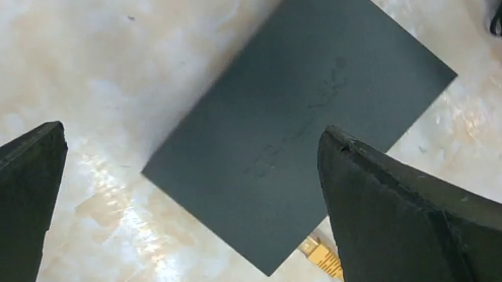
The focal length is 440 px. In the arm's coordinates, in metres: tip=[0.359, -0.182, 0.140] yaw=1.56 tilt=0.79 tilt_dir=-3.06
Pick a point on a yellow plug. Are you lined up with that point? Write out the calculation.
Yellow plug: pixel (317, 253)
Where the gripper would land if lowered vertically: (204, 99)
Offset right in the image ≈ 0.072 m
Offset up in the image ≈ -0.101 m
Image right, in the arm's axes = (cos(yaw), sin(yaw)) = (cos(1.56), sin(1.56)) = (0.011, 1.000)
Image up, in the arm's axes = (-sin(yaw), cos(yaw)) = (-1.000, 0.011)
Move = offset right × image right + offset up × image up = 0.072 × (0.011, 1.000) + (-0.101) × (-1.000, 0.011) = (0.102, 0.071) m
Target = tip + move = (0.359, -0.182) + (0.102, 0.071) = (0.461, -0.111) m
Length of the move = √(0.102² + 0.071²) = 0.124 m
Lined up (within 0.02 m)? 0.124 ≥ 0.02, so no
